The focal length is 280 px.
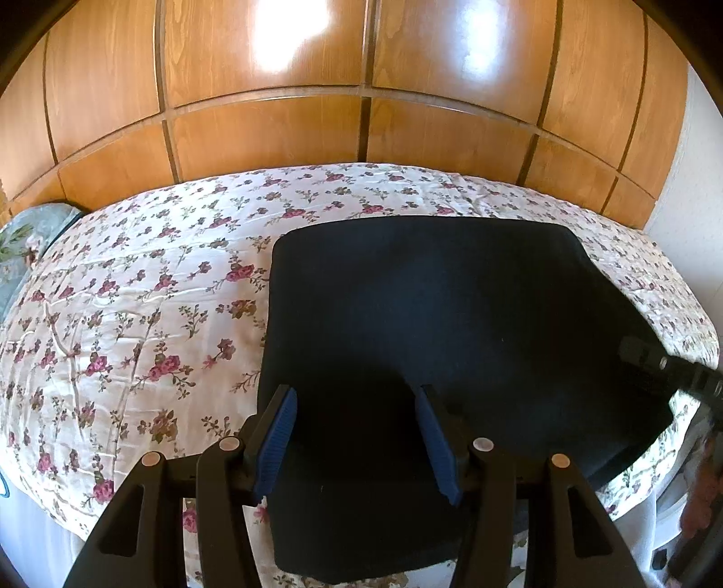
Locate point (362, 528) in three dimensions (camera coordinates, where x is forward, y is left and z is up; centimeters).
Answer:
(9.2, -0.3, -9.1)

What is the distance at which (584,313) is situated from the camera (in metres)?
0.160

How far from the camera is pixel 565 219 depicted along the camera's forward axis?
441mm

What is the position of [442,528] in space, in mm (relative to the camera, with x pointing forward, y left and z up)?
(89, -37, -92)

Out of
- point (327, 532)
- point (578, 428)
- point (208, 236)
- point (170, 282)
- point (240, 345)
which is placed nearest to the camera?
point (327, 532)

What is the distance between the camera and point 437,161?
509mm

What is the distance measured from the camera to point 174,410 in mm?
165

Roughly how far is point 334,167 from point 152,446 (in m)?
0.487

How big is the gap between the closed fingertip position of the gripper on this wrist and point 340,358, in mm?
20

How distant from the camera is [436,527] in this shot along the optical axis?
0.090m

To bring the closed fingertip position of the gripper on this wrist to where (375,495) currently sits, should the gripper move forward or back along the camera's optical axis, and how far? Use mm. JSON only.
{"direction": "back", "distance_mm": 28}

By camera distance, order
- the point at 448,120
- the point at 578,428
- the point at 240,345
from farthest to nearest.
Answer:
the point at 448,120, the point at 240,345, the point at 578,428

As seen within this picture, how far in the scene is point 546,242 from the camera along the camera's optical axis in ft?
0.651

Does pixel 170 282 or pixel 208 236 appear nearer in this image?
pixel 170 282

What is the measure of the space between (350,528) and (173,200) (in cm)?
52.6

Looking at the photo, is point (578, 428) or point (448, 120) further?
point (448, 120)

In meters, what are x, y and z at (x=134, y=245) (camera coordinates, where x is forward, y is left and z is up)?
(0.303, 0.325, 0.101)

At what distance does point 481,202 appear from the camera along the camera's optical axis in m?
0.403

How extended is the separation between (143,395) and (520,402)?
265 mm

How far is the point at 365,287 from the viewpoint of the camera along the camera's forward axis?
172mm

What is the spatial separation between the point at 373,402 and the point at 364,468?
0.033m

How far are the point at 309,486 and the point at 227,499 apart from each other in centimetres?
6.4

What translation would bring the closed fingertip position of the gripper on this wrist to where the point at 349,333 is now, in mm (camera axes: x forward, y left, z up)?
(23, 3, 24)

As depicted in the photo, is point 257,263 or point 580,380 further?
point 257,263

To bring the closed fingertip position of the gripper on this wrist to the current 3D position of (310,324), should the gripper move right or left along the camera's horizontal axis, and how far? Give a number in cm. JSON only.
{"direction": "left", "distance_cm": 2.6}

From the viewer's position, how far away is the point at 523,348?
148 millimetres

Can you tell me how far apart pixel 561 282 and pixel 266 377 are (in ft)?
0.727
